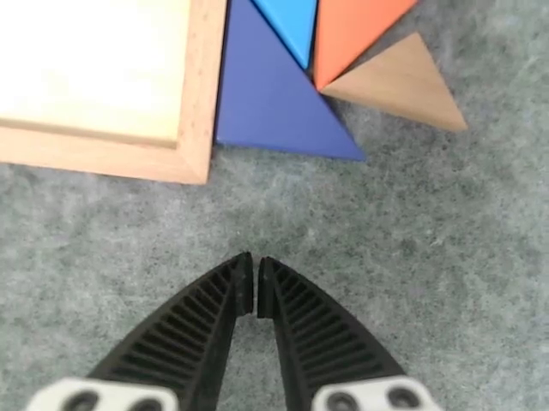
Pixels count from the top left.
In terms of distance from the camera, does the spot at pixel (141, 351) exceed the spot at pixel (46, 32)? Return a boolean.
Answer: False
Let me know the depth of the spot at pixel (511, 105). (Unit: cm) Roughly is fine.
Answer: 14
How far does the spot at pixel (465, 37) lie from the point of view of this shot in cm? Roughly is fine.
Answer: 13
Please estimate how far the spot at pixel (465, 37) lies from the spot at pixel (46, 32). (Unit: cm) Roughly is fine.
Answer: 13
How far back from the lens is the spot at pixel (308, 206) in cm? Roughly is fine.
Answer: 13
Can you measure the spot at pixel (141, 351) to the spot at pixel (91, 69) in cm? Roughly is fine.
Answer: 8
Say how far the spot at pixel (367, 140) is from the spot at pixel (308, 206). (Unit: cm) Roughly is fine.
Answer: 3
